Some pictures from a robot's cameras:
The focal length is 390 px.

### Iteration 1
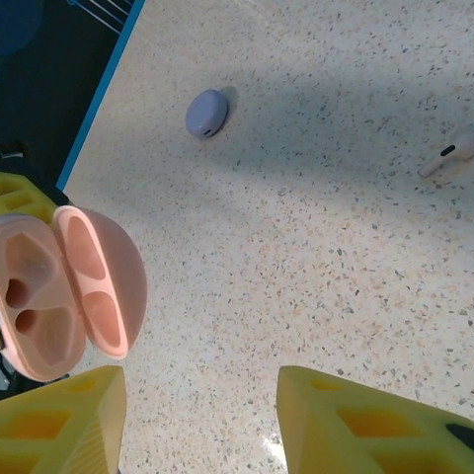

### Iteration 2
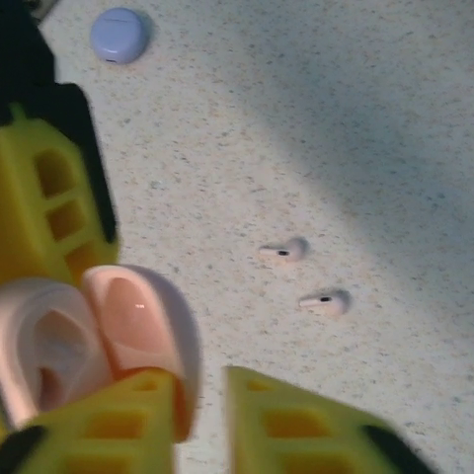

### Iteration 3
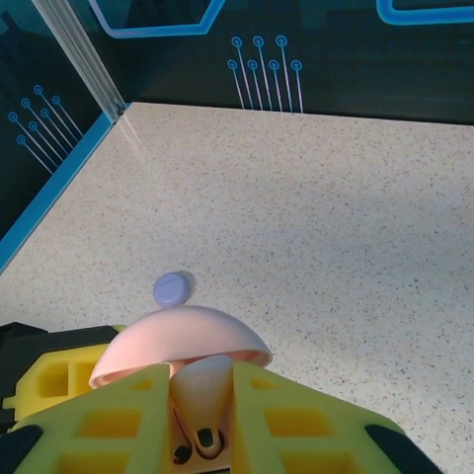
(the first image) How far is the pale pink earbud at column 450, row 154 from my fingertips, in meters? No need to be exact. 0.19 metres

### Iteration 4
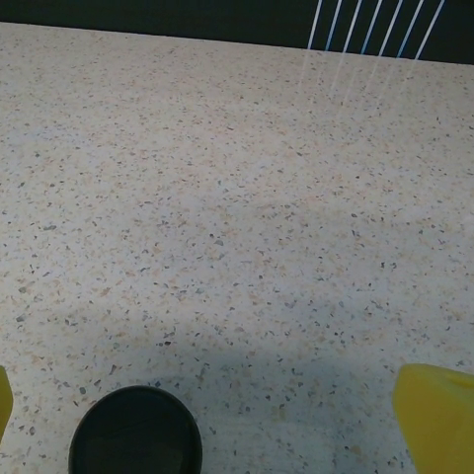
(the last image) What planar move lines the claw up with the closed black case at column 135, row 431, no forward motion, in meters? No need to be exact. left by 0.02 metres, down by 0.05 metres
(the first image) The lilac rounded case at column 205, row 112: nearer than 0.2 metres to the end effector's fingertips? no
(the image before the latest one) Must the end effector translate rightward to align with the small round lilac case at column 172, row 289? no
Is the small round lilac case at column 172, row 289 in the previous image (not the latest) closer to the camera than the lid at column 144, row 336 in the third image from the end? no
